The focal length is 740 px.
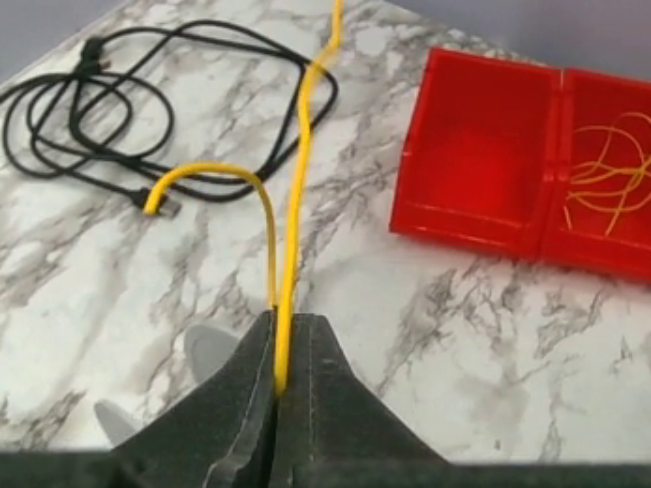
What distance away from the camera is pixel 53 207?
25.93 inches

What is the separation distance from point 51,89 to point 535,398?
1.839ft

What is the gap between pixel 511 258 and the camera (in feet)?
2.044

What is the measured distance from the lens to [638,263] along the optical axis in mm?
576

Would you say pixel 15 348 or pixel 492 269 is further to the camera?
pixel 492 269

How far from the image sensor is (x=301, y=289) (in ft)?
1.982

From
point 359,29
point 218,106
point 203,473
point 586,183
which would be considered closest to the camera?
point 203,473

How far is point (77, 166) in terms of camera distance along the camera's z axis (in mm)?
684

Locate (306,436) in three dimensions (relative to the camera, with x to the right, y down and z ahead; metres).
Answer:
(-0.002, 0.022, 0.084)

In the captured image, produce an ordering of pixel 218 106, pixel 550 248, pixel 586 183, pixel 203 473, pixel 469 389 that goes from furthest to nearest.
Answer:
pixel 218 106 > pixel 586 183 > pixel 550 248 > pixel 469 389 > pixel 203 473

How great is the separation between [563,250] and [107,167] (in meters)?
0.413

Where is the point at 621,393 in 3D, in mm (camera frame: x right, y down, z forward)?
(221, 111, 545)

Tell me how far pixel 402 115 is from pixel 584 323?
0.906ft

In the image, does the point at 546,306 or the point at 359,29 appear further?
the point at 359,29

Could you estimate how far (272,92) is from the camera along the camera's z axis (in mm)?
756

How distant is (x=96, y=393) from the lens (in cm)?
54.5

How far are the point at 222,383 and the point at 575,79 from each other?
61.5 centimetres

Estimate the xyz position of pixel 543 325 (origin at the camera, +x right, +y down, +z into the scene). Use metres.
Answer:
(0.172, 0.065, 0.582)

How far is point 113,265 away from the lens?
2.031ft

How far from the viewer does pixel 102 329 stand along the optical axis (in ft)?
1.904

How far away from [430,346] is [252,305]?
0.146m

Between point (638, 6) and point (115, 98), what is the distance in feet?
1.758

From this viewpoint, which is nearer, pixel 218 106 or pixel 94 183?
pixel 94 183
